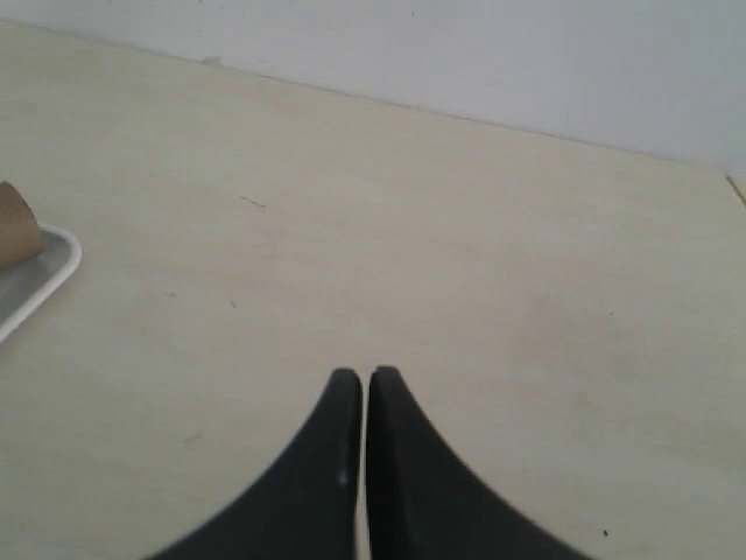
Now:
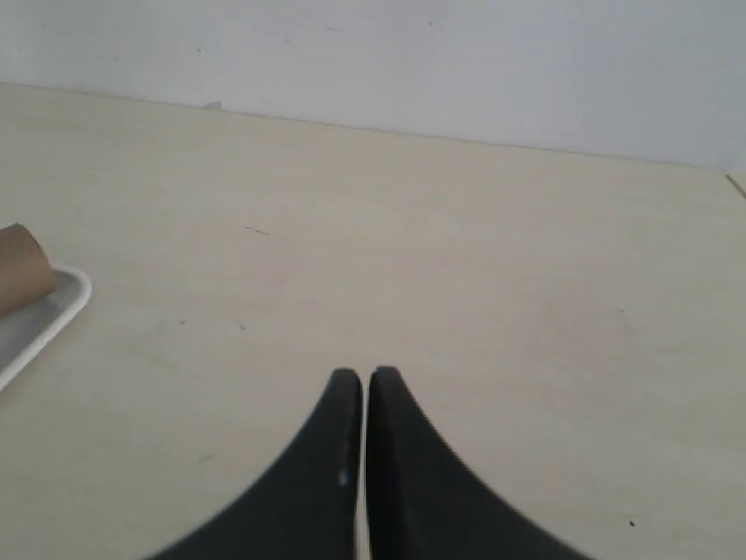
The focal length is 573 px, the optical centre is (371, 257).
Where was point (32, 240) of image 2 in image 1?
[22, 201]
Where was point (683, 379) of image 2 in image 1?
[664, 387]
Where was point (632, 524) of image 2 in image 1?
[605, 533]
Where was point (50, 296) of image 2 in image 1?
[40, 258]
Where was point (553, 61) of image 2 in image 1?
[567, 45]
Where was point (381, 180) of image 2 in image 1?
[382, 156]
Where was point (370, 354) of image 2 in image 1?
[360, 340]
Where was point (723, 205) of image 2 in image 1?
[720, 208]
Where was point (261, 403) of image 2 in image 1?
[249, 384]
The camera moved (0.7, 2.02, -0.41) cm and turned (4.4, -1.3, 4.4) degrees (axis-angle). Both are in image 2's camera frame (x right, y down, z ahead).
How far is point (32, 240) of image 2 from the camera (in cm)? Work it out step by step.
Same point in image 1: (22, 201)
Lens distortion: small
Without the rotation = (22, 201) rotated by (-4.4, 1.3, -4.4) degrees = (39, 272)
Disparity in y = 272 − 240 = 32 px
Pixels from centre = 272 − 257 = 15 px
Depth = (focal length × move down − pixels from centre × move ahead) ÷ disparity = (573 × 2.02 − 15 × (-0.41)) ÷ 32 = (1157.46 − (-6.15)) ÷ 32 = 1163.61 ÷ 32 = 36.4 cm
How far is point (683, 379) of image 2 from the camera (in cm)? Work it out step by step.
Same point in image 1: (664, 387)
Lens distortion: small
Without the rotation = (664, 387) rotated by (-4.4, 1.3, -4.4) degrees = (698, 412)
Disparity in y = 412 − 379 = 33 px
Pixels from centre = 412 − 257 = 155 px
Depth = (focal length × move down − pixels from centre × move ahead) ÷ disparity = (573 × 2.02 − 155 × (-0.41)) ÷ 33 = (1157.46 − (-63.55)) ÷ 33 = 1221.01 ÷ 33 = 37.0 cm
